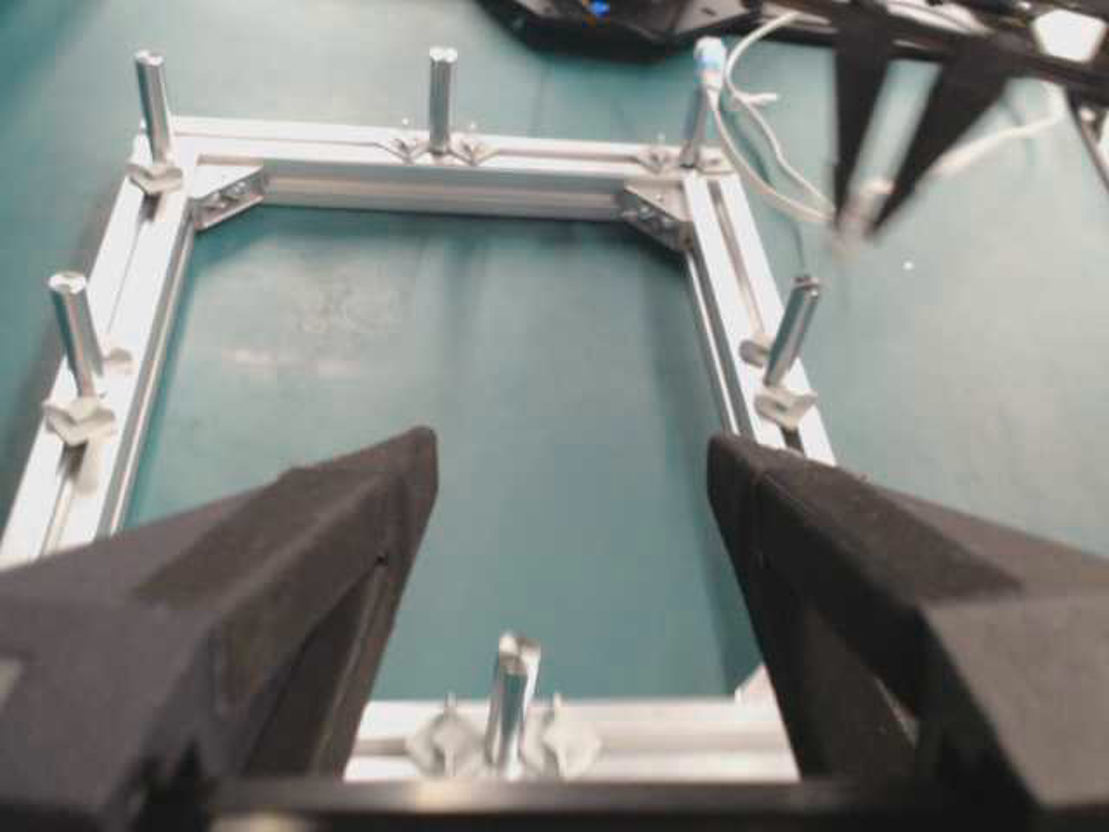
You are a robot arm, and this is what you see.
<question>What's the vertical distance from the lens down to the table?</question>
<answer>33.9 cm</answer>
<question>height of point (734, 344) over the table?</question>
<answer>2.8 cm</answer>
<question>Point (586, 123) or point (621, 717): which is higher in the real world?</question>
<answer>point (621, 717)</answer>
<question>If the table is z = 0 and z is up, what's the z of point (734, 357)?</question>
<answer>2.8 cm</answer>
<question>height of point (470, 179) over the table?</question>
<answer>2.0 cm</answer>
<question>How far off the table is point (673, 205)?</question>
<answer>2.2 cm</answer>
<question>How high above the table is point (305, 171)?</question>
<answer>1.9 cm</answer>
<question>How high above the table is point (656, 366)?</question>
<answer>0.0 cm</answer>
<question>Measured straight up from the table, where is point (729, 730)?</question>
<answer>3.2 cm</answer>
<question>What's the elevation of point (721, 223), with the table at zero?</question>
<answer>2.0 cm</answer>
